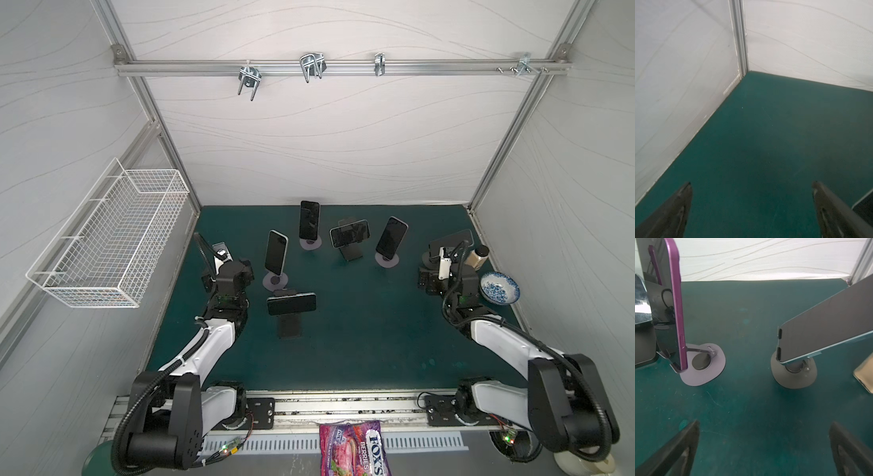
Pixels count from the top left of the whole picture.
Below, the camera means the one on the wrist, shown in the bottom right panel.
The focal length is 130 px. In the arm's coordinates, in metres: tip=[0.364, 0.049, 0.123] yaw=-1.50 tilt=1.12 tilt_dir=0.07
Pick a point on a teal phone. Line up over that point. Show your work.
Teal phone: pixel (855, 316)
Where the gripper would land: (763, 444)
Gap right in the image ≈ 0.094 m
Gap up in the image ≈ 0.092 m
Image right, in the arm's axes = (cos(yaw), sin(yaw)) = (cos(-1.50), sin(-1.50)) = (0.071, -0.997)
Image up, in the arm's axes = (-sin(yaw), cos(yaw)) = (0.997, 0.071)
Move = gap right × image right + gap up × image up = 0.094 × (0.071, -0.997) + 0.092 × (0.997, 0.071) = (0.098, -0.087) m
Target = tip + move = (0.364, 0.049) + (0.098, -0.087) = (0.462, -0.038) m
Length of the move = √(0.098² + (-0.087)²) = 0.131 m
Lined up before the move (within 0.02 m)? 0.131 ≥ 0.02, so no
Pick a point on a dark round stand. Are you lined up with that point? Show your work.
Dark round stand: pixel (794, 376)
Where the gripper would land: (763, 444)
Gap right in the image ≈ 0.054 m
Gap up in the image ≈ 0.094 m
Image right, in the arm's axes = (cos(yaw), sin(yaw)) = (cos(-1.50), sin(-1.50)) = (0.071, -0.997)
Image up, in the arm's axes = (-sin(yaw), cos(yaw)) = (0.997, 0.071)
Move = gap right × image right + gap up × image up = 0.054 × (0.071, -0.997) + 0.094 × (0.997, 0.071) = (0.098, -0.047) m
Target = tip + move = (0.364, 0.049) + (0.098, -0.047) = (0.462, 0.002) m
Length of the move = √(0.098² + (-0.047)²) = 0.109 m
Lined up (within 0.02 m)? 0.109 ≥ 0.02, so no
